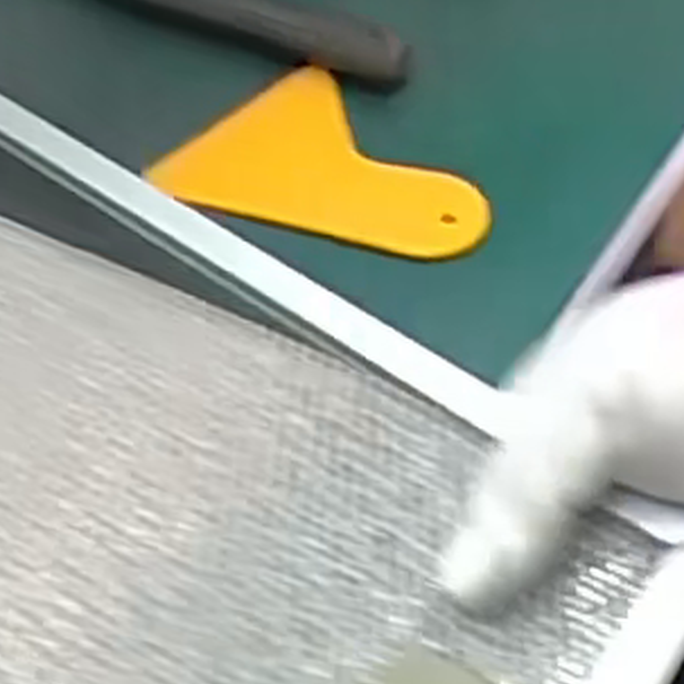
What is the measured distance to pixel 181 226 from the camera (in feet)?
1.276

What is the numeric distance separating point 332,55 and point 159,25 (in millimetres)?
72

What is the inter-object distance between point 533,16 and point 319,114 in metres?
0.147

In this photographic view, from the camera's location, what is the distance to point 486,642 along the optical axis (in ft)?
0.979

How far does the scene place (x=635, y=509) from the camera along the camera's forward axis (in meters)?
0.308

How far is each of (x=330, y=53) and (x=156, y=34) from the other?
2.83 inches

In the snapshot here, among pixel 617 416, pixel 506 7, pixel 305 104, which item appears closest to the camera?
pixel 617 416

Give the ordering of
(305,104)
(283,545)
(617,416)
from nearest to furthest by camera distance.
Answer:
(617,416) < (283,545) < (305,104)

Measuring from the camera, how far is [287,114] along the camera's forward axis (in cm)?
44.4

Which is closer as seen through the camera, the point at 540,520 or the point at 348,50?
the point at 540,520

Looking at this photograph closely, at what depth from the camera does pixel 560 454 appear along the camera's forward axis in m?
0.295

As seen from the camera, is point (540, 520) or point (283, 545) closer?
point (540, 520)

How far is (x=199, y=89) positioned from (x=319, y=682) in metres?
0.275

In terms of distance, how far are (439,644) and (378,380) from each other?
7.6 centimetres

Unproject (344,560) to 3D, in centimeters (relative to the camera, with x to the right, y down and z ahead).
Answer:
(0.1, 5.4, 32.1)

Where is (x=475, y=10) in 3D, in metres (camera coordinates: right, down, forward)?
(0.054, -0.135, 0.551)

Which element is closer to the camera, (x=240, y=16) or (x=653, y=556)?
(x=653, y=556)

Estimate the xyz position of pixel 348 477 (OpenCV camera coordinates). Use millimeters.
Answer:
(2, 34, 334)

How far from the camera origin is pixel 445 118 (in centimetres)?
58.9

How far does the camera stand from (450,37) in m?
0.561

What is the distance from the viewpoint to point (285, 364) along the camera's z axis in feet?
1.159

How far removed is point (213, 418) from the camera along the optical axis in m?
0.350

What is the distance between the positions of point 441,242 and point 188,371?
0.099m
